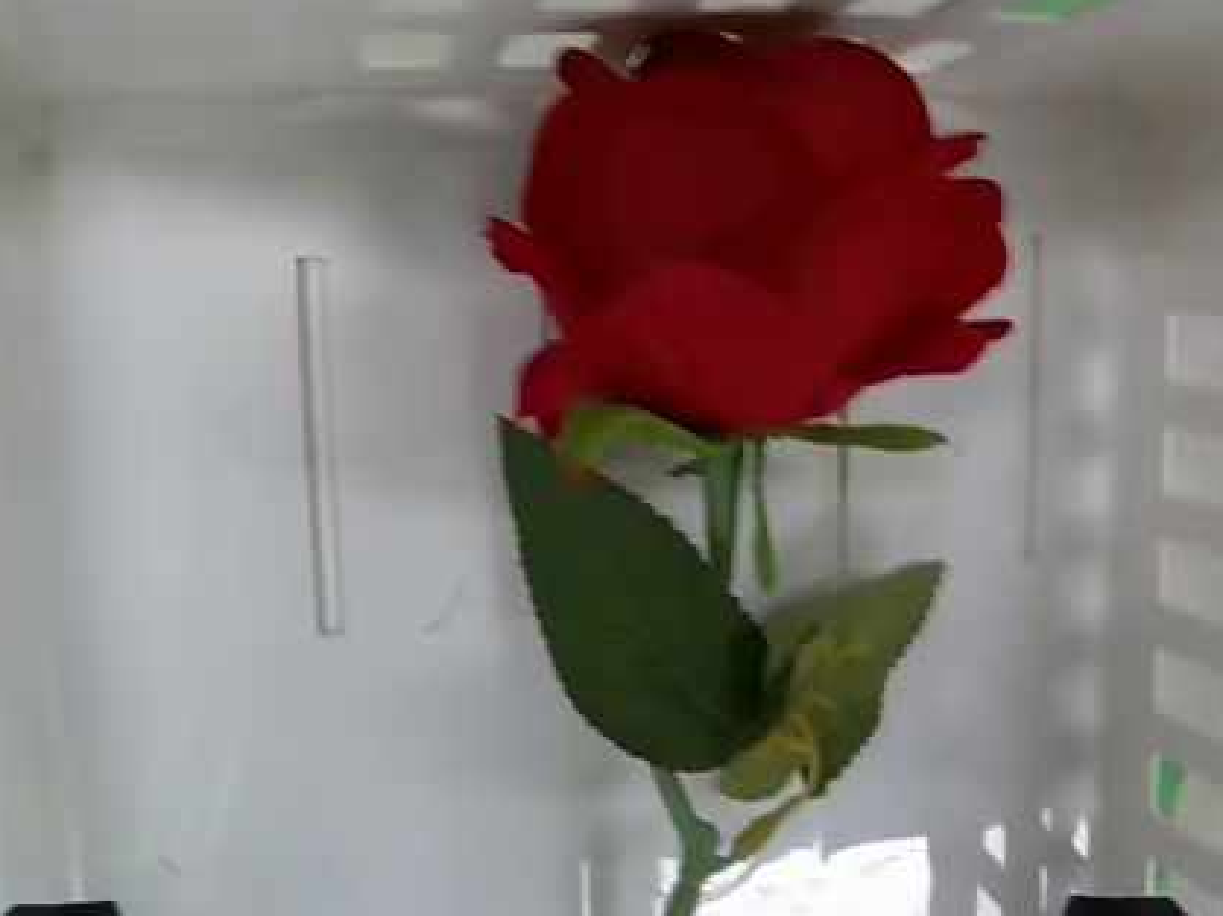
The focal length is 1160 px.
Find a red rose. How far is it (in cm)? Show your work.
Position in the image: (712, 229)
Edge pixels: (739, 45), (754, 428)
Size in pixels = √((754 - 739)² + (428 - 45)²) = 383 px
Actual size ≈ 5.9 cm
Depth = focal length × actual size / size in pixels = 1160 × 5.9 / 383 = 17.9 cm
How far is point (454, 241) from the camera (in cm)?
22.1
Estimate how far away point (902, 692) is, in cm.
25.6
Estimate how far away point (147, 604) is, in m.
0.217
